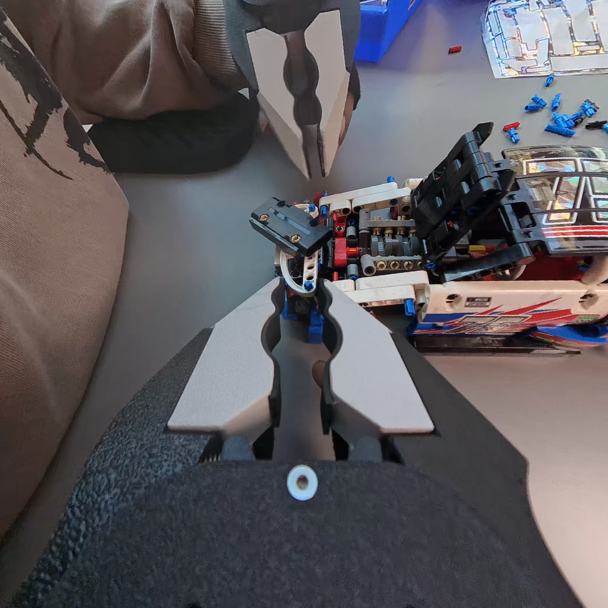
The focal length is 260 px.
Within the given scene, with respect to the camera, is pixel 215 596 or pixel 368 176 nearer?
pixel 215 596

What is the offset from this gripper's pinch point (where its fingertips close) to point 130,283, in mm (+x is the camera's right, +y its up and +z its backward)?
(-142, 3, -57)

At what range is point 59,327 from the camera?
0.167 m

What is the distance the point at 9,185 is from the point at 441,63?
44.7 centimetres

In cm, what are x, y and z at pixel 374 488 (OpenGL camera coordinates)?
(1.3, -3.5, -4.9)

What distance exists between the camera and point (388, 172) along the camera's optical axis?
9.49 inches

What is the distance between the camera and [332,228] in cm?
17.5

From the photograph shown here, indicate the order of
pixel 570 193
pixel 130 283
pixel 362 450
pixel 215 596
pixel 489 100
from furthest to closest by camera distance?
pixel 489 100 > pixel 130 283 > pixel 570 193 > pixel 362 450 > pixel 215 596

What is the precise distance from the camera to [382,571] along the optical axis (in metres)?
0.039

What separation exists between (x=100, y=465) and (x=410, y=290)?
138mm

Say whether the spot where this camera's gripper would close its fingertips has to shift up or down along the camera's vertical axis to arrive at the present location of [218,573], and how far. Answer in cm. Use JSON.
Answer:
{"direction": "down", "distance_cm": 5.6}

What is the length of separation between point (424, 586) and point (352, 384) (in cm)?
4.1

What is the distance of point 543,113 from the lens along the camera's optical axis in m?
0.260

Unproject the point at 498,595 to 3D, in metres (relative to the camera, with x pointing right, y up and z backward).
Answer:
(0.029, -0.043, -0.038)

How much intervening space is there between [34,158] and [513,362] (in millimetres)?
341

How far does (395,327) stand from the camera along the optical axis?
17.5cm

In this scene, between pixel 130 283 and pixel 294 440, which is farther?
pixel 130 283

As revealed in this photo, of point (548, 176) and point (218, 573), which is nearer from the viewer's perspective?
point (218, 573)

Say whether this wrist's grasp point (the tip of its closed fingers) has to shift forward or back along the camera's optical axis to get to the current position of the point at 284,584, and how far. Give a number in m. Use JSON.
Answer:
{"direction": "back", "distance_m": 0.114}

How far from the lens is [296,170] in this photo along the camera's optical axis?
0.832ft

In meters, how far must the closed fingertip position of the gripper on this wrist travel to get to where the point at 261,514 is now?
0.119

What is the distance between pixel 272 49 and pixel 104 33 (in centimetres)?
18.5

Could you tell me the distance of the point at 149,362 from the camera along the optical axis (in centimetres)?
17.8

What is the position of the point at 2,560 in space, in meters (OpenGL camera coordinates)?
(-0.160, -0.136, -0.136)

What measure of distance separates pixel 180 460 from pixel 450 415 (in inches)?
2.60

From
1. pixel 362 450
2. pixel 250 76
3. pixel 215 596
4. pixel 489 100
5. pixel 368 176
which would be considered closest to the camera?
pixel 215 596

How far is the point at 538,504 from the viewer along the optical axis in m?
0.128
